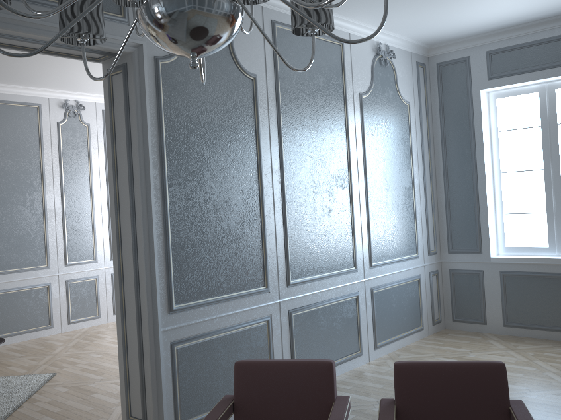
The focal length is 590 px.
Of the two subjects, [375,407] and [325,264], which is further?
[325,264]

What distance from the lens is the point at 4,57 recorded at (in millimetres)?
5156

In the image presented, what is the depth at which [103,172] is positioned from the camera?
23.3 feet

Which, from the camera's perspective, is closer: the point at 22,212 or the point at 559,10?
the point at 559,10

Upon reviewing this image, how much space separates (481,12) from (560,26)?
31.0 inches

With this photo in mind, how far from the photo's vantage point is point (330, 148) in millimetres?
4455

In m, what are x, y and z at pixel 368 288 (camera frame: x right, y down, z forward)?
(0.72, 0.64, 4.77)

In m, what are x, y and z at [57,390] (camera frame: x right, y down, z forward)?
(-1.68, 1.37, 4.48)

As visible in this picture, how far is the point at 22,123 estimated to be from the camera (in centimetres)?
638

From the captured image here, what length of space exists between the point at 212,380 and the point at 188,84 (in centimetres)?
176

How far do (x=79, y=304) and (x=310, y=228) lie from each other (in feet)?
12.3

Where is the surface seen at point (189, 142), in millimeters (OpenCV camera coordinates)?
(-533, -398, 3430)

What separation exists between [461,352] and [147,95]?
3.31 meters

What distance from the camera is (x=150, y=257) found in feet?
10.5

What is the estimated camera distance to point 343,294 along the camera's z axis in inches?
177

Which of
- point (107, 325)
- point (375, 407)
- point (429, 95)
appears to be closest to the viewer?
point (375, 407)

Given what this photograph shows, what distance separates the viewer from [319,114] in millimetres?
4373

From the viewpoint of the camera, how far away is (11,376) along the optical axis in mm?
4899

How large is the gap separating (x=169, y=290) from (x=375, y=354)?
219 cm

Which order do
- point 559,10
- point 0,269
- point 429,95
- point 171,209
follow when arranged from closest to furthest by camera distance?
point 171,209 < point 559,10 < point 429,95 < point 0,269

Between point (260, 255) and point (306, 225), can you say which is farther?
point (306, 225)

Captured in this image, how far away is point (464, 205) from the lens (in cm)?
554

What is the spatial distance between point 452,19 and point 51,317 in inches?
202
